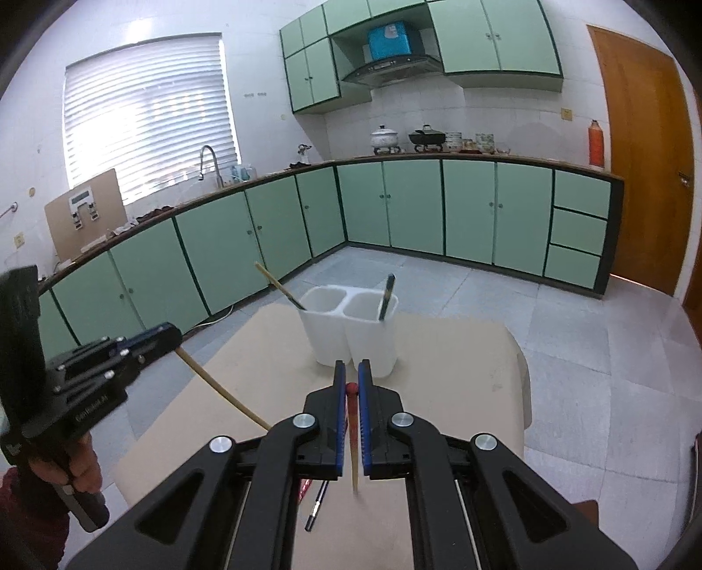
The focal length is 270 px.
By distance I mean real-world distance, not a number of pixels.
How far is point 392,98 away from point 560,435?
2.68 m

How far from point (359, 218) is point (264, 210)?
859 mm

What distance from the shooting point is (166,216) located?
121.3 centimetres

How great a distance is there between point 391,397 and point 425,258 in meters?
2.02

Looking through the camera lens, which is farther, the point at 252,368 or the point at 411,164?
the point at 411,164

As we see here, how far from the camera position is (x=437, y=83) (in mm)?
1618

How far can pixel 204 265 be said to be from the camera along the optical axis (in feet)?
4.86

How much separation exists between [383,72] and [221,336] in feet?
7.26

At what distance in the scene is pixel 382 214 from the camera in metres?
2.06

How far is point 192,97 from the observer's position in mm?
1423

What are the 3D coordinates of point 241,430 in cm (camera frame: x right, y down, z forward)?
(-17.1, 20.6, 35.7)

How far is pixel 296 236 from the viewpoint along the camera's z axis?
1975mm

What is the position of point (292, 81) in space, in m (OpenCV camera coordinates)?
(-0.571, -2.114, 1.947)

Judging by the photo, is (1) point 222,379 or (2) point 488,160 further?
(2) point 488,160

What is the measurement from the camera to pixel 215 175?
1833mm

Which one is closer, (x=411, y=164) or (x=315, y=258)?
(x=411, y=164)

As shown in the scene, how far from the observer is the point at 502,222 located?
1459 mm

